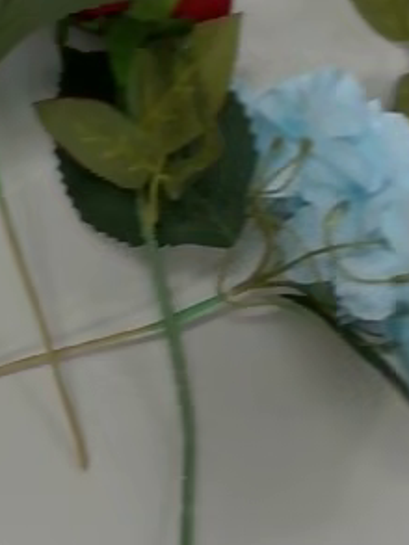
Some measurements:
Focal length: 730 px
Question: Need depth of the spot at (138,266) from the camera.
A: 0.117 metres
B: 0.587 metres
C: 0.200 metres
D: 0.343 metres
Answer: D

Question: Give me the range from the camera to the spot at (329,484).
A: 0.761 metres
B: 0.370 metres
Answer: B

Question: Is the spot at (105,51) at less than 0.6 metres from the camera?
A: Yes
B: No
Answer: A

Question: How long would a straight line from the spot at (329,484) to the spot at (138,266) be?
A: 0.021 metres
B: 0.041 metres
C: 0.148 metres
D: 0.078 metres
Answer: C

